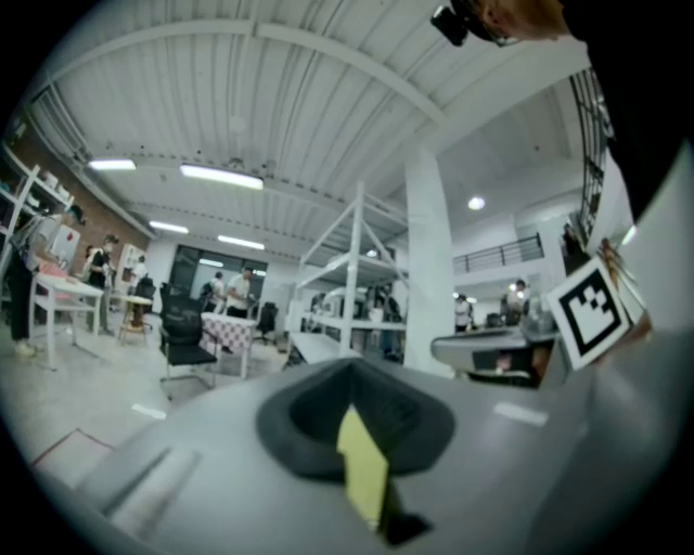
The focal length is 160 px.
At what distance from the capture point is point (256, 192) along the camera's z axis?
2452 millimetres

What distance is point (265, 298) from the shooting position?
4632 mm

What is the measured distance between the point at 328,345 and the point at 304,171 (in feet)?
7.898

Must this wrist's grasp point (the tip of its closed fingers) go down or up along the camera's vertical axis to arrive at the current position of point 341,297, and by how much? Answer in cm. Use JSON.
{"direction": "down", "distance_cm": 10.1}

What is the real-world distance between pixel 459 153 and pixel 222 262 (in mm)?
6996

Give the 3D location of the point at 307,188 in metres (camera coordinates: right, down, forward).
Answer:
(-0.644, -1.420, 2.354)

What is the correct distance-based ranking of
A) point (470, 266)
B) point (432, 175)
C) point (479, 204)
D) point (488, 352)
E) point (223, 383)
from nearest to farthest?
1. point (488, 352)
2. point (432, 175)
3. point (223, 383)
4. point (479, 204)
5. point (470, 266)

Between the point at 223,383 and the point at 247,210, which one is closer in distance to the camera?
the point at 223,383

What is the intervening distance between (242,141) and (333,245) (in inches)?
70.22

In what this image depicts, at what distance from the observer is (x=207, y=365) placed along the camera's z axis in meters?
1.733

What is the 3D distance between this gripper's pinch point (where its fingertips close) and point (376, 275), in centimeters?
133.9

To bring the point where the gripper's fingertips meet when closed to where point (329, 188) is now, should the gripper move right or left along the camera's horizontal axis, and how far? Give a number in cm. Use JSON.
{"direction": "left", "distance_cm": 30.3}

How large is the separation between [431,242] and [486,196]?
17.001 ft

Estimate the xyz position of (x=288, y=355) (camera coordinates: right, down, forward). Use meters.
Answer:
(-0.897, 1.174, 2.267)

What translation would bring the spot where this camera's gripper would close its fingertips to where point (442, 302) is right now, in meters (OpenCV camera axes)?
(0.587, 0.106, 0.830)

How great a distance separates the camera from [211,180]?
205.1 cm

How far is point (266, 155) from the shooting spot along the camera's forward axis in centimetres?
171.8

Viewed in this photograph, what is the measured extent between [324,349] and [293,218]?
107.86 inches

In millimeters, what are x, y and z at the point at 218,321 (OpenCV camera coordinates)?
(-1615, 545, 1691)

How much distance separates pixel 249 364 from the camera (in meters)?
2.201

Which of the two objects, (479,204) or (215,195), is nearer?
(215,195)

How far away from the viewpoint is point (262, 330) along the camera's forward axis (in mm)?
3727

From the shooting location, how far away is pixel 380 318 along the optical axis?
1.090 metres

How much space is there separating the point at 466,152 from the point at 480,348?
4.533 meters

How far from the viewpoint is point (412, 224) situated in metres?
1.171

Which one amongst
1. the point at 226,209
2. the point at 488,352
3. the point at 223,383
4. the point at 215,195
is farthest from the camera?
the point at 226,209

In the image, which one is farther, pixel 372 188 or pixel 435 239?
pixel 372 188
